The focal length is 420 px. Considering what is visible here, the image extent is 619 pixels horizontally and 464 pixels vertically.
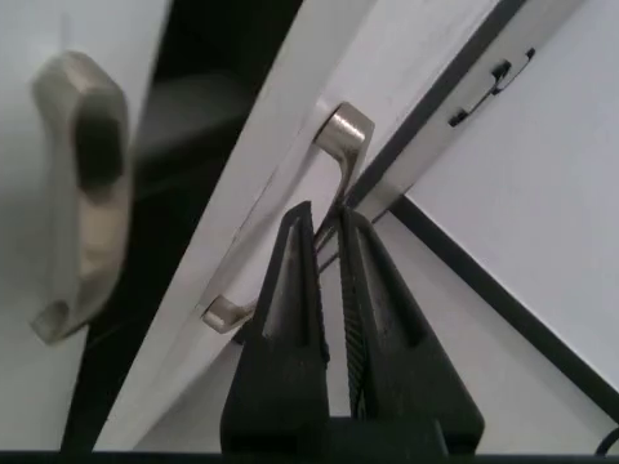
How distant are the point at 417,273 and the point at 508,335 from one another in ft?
0.89

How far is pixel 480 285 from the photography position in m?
1.02

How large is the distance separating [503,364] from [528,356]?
0.10 m

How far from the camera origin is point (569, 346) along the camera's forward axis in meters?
0.98

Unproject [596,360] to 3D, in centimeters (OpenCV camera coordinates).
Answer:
(64.1, 28.8, 95.7)

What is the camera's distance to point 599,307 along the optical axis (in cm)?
91.7

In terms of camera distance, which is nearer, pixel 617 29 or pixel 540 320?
pixel 617 29

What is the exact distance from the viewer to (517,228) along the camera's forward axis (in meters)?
0.95

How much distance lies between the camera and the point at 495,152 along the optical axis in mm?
920

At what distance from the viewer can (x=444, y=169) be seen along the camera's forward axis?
98.7 cm

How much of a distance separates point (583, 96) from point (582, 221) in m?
0.25

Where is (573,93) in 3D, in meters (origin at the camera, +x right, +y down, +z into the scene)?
(0.497, -0.263, 0.814)

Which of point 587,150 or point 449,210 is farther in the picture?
point 449,210

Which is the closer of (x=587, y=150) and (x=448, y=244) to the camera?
(x=587, y=150)

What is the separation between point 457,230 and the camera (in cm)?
102.3

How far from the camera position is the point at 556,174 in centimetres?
87.5

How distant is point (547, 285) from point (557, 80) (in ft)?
1.43

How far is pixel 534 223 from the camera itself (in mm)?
928

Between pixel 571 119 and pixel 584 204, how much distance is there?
17.4cm

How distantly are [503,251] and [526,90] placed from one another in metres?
0.35

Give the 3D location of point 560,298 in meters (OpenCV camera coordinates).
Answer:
(0.555, 0.148, 0.951)
